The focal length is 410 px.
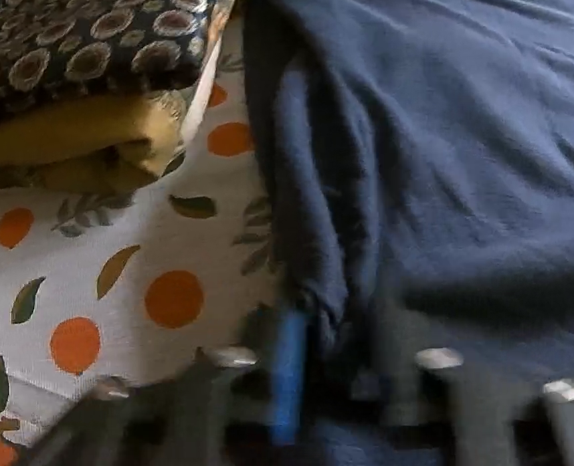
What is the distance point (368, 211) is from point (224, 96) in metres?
0.101

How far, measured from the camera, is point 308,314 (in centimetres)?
10.6

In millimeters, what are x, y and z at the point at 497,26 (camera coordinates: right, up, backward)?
(130, 128, -210)

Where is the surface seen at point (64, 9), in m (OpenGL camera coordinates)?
(-0.111, 0.101, -0.155)

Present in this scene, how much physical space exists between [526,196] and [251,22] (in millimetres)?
171

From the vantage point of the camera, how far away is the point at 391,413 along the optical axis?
70mm

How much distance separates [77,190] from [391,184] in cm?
12.4

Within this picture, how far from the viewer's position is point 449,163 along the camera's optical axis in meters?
0.143

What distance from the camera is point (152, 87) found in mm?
124

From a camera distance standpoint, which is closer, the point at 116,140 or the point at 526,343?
the point at 526,343

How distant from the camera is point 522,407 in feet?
0.209

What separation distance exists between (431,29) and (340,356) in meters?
0.175

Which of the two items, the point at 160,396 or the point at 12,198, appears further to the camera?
the point at 12,198

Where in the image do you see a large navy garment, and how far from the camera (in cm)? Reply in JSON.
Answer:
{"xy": [514, 146], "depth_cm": 14.9}

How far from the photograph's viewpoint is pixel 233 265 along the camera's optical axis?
0.138 meters

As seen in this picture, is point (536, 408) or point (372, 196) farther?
point (372, 196)

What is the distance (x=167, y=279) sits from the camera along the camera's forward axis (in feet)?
0.444

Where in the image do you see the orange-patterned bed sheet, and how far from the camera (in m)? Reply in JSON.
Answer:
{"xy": [78, 265], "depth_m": 0.139}

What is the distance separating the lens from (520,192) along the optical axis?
138 millimetres
